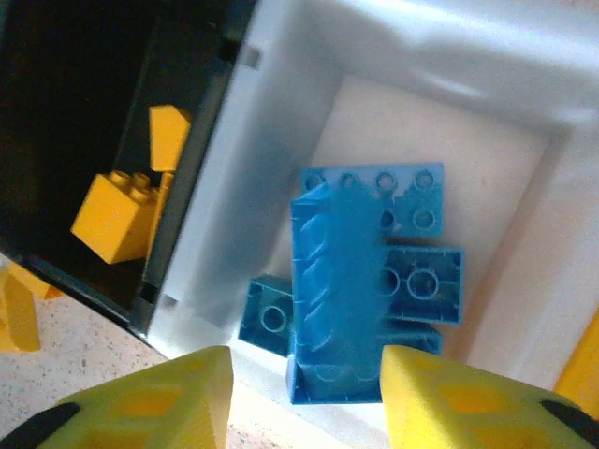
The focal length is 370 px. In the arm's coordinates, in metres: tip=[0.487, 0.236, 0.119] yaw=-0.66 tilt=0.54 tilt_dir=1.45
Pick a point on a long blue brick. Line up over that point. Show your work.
Long blue brick: at (337, 281)
Going straight down, the gripper lands at: (344, 318)
Offset right in the image ~ -0.002 m
Offset up in the image ~ 0.015 m
Image right, in the arm's axes = (cos(yaw), sin(yaw)) = (cos(-0.66), sin(-0.66)) = (0.790, -0.613)
Image up, in the arm's axes = (-sin(yaw), cos(yaw)) = (0.613, 0.790)
Move = offset right * image right + offset up * image up = -0.002 * (0.790, -0.613) + 0.015 * (0.613, 0.790) = (0.008, 0.013) m
New position = tip + move = (0.487, 0.236) + (0.008, 0.013) = (0.495, 0.249) m
Distance to move = sqrt(0.008**2 + 0.013**2) = 0.015 m
Lined up to begin with (within 0.02 m)? 0.015 < 0.02, so yes
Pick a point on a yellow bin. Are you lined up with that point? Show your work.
Yellow bin: at (581, 369)
Going straight down, the gripper lands at: (344, 318)
Offset right in the image ~ 0.066 m
Offset up in the image ~ -0.002 m
Image right, in the arm's axes = (cos(yaw), sin(yaw)) = (cos(-0.66), sin(-0.66)) = (0.790, -0.613)
Image up, in the arm's axes = (-sin(yaw), cos(yaw)) = (0.613, 0.790)
Move = offset right * image right + offset up * image up = 0.066 * (0.790, -0.613) + (-0.002) * (0.613, 0.790) = (0.051, -0.042) m
New position = tip + move = (0.487, 0.236) + (0.051, -0.042) = (0.538, 0.194) m
Distance to move = sqrt(0.051**2 + (-0.042)**2) = 0.066 m
Lined up (within 0.02 m)? 0.066 >= 0.02, so no
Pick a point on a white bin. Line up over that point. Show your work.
White bin: at (281, 122)
Going straight down, the gripper lands at: (344, 318)
Offset right in the image ~ -0.023 m
Offset up in the image ~ 0.076 m
Image right, in the arm's axes = (cos(yaw), sin(yaw)) = (cos(-0.66), sin(-0.66)) = (0.790, -0.613)
Image up, in the arm's axes = (-sin(yaw), cos(yaw)) = (0.613, 0.790)
Move = offset right * image right + offset up * image up = -0.023 * (0.790, -0.613) + 0.076 * (0.613, 0.790) = (0.028, 0.074) m
New position = tip + move = (0.487, 0.236) + (0.028, 0.074) = (0.515, 0.310) m
Distance to move = sqrt(0.028**2 + 0.074**2) = 0.079 m
Lined up to begin with (within 0.02 m)? 0.079 >= 0.02, so no
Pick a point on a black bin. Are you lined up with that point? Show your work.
Black bin: at (65, 85)
Going straight down, the gripper lands at: (344, 318)
Offset right in the image ~ -0.147 m
Offset up in the image ~ 0.110 m
Image right, in the arm's axes = (cos(yaw), sin(yaw)) = (cos(-0.66), sin(-0.66)) = (0.790, -0.613)
Image up, in the arm's axes = (-sin(yaw), cos(yaw)) = (0.613, 0.790)
Move = offset right * image right + offset up * image up = -0.147 * (0.790, -0.613) + 0.110 * (0.613, 0.790) = (-0.049, 0.177) m
New position = tip + move = (0.487, 0.236) + (-0.049, 0.177) = (0.438, 0.413) m
Distance to move = sqrt((-0.049)**2 + 0.177**2) = 0.184 m
Lined up (within 0.02 m)? 0.184 >= 0.02, so no
